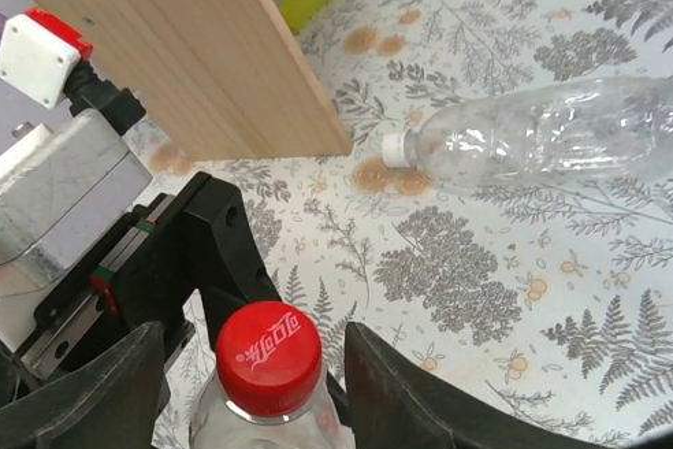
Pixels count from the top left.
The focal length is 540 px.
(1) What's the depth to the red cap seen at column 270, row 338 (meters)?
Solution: 0.148 meters
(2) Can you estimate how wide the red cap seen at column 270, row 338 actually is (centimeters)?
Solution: 2.8 centimeters
